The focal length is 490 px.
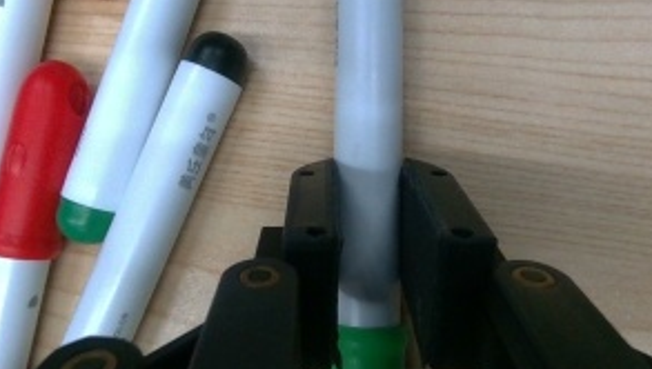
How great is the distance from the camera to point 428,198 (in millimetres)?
78

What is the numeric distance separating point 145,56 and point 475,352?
91 mm

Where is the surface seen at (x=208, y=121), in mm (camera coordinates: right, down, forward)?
(-26, -14, 107)

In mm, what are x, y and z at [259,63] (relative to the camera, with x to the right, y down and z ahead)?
(-17, -30, 120)

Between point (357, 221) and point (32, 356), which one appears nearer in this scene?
point (357, 221)

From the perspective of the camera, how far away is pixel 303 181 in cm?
8.7

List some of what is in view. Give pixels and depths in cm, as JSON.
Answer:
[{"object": "worktop", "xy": [630, 61], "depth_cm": 10.7}, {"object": "green marker", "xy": [366, 83], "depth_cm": 8.9}]

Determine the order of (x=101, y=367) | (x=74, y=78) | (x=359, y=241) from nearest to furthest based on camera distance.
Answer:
1. (x=101, y=367)
2. (x=359, y=241)
3. (x=74, y=78)

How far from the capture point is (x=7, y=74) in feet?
0.378

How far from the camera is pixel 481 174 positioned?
0.110 meters

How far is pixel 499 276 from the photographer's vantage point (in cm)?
7.0

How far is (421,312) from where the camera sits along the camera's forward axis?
3.09 inches

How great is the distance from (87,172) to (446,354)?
0.085 metres

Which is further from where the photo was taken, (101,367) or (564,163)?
(564,163)

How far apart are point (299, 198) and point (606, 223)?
0.231 ft

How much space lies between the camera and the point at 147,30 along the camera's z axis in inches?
4.30

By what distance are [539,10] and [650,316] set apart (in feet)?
0.235

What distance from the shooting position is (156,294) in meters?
0.120
